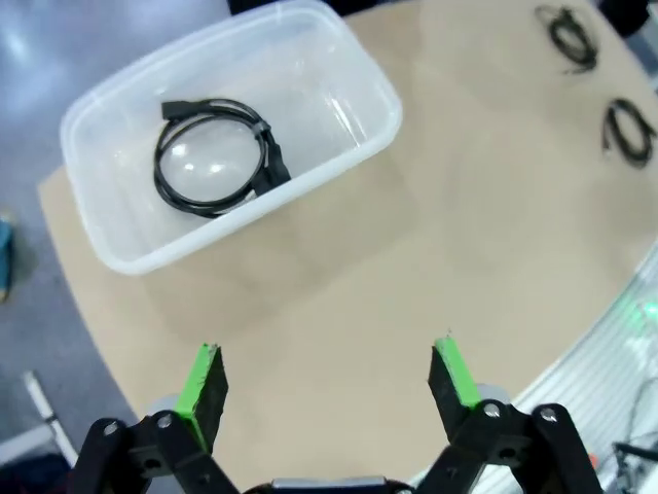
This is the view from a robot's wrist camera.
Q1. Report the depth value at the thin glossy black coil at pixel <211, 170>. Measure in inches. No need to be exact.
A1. About 17 inches.

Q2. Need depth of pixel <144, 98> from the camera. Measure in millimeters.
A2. About 372 millimeters.

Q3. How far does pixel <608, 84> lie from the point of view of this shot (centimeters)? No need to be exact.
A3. About 55 centimeters.

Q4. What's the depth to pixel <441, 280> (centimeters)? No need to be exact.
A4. About 45 centimeters.

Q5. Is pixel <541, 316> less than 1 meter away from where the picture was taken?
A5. Yes.

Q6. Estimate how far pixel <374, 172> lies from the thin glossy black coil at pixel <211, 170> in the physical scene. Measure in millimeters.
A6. About 203 millimeters.

